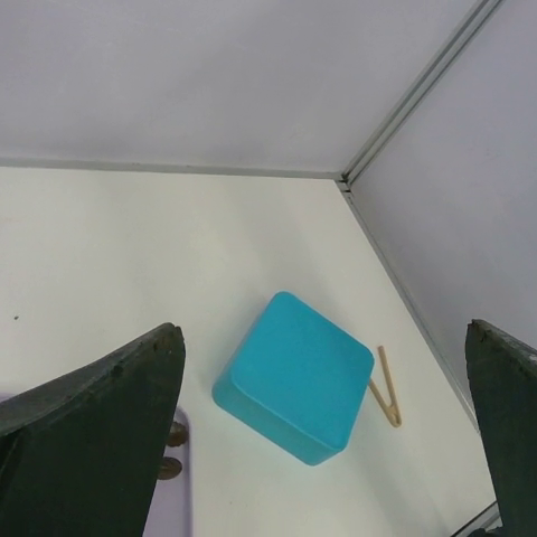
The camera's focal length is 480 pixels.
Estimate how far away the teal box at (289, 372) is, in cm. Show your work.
Physical size ~ 18.5 cm
Edge pixels: (243, 342), (356, 417)
Size in pixels = sqrt((356 - 243)**2 + (417 - 342)**2) = 136 px
Depth = focal length * physical size / size in pixels = 480 * 18.5 / 136 = 65.3 cm
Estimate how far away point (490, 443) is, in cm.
12.4
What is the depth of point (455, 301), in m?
0.984
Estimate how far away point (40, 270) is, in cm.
61.1
